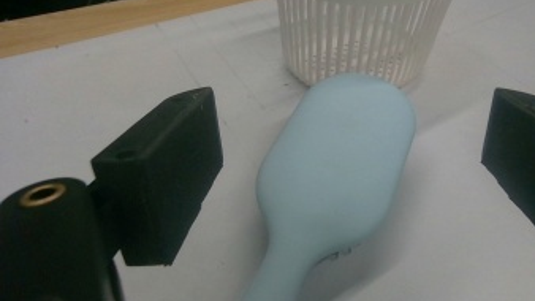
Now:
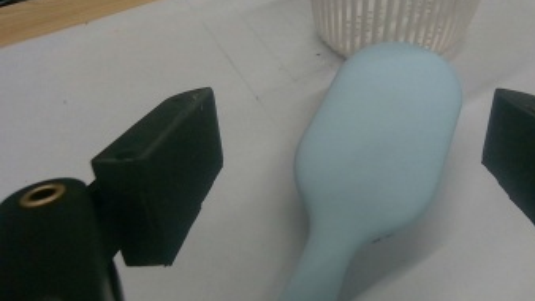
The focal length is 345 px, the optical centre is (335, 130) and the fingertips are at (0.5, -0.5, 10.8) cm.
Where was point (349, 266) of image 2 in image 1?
[305, 279]
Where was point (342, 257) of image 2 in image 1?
[299, 270]
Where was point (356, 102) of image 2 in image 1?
[318, 124]
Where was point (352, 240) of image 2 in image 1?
[309, 253]
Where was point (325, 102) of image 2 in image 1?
[289, 124]
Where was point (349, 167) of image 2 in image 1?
[308, 183]
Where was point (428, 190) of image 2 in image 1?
[384, 204]
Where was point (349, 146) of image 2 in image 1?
[309, 164]
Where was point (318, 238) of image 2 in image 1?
[276, 252]
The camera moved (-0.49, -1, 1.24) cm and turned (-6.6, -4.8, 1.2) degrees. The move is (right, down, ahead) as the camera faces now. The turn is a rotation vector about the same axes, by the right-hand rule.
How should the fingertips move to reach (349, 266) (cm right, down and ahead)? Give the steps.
In image 1: (305, 279)
Lens distortion: small
Corrected for the turn = (305, 279) rotated by (6.6, 4.8, -1.2) degrees = (337, 234)
Disparity in y = 234 - 266 = -32 px
Pixels from centre = 234 - 130 = 104 px
Depth = (focal length × move down - pixels from centre × move ahead) / disparity = (345 × (-1) - 104 × 1.24) / (-32) = (-345 - 128.96) / (-32) = -473.96 / (-32) = 14.8 cm
Right of the camera = (x - centre x) × depth / focal length = (349 - 335) × 14.8 / 345 = 0.6 cm
Down from the camera = (y - centre y) × depth / focal length = (266 - 130) × 14.8 / 345 = 5.8 cm
From the fingertips = (right, down, depth) - fingertips = (0.6, 5.8, 14.8) - (0.5, -0.5, 10.8) = (0.1, 6.3, 4.0) cm
Between the fingers? no
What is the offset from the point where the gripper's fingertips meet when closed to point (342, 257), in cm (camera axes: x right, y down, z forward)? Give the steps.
In image 1: (299, 270)
Lens distortion: small
Corrected for the turn = (299, 270) rotated by (6.6, 4.8, -1.2) degrees = (331, 225)
Disparity in y = 225 - 257 = -32 px
Pixels from centre = 225 - 130 = 95 px
Depth = (focal length × move down - pixels from centre × move ahead) / disparity = (345 × (-1) - 95 × 1.24) / (-32) = (-345 - 117.8) / (-32) = -462.8 / (-32) = 14.5 cm
Right of the camera = (x - centre x) × depth / focal length = (342 - 335) × 14.5 / 345 = 0.3 cm
Down from the camera = (y - centre y) × depth / focal length = (257 - 130) × 14.5 / 345 = 5.3 cm
From the fingertips = (right, down, depth) - fingertips = (0.3, 5.3, 14.5) - (0.5, -0.5, 10.8) = (-0.2, 5.8, 3.7) cm
Between the fingers? no
